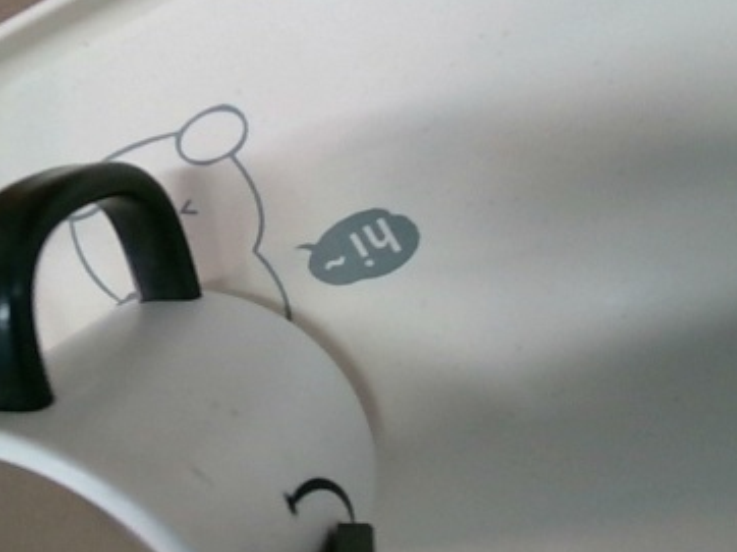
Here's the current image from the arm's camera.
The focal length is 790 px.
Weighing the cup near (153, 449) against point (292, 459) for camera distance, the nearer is the cup near (153, 449).
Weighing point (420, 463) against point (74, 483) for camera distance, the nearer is point (74, 483).
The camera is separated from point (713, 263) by 170 millimetres.
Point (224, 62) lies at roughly 178 millimetres from the camera.
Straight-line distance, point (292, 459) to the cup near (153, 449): 32 millimetres.
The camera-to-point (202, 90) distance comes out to 181 millimetres.
